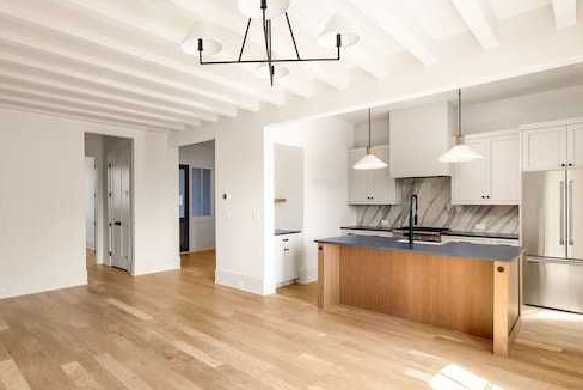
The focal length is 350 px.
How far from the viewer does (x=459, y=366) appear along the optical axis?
290 centimetres

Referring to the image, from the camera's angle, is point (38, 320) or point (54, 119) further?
point (54, 119)

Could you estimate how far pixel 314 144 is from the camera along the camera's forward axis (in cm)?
611

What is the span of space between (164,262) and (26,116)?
330cm

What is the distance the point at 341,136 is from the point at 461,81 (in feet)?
11.6

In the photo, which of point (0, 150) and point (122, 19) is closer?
point (122, 19)

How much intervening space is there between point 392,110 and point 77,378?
5.59 m

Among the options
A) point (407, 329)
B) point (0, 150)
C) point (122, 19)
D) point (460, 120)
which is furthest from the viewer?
point (460, 120)

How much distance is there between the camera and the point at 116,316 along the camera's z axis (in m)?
3.92

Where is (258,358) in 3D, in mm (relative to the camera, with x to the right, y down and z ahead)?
(-289, 1412, 2944)

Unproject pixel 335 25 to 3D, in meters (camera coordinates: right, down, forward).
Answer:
(0.26, -1.01, 2.13)

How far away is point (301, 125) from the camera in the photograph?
583cm

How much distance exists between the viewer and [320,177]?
245 inches

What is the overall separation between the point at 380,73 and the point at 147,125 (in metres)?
4.16

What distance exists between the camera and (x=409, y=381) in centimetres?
263

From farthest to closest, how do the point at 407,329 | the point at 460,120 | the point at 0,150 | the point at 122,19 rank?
the point at 460,120 → the point at 0,150 → the point at 407,329 → the point at 122,19

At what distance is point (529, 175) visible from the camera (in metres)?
4.64

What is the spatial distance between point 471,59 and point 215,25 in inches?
88.4

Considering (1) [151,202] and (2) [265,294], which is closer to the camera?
(2) [265,294]

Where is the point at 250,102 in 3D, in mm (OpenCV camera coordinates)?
(-580, -1275, 4806)

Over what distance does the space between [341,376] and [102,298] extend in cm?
362

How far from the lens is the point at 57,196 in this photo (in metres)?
5.21

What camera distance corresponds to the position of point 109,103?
15.0 feet
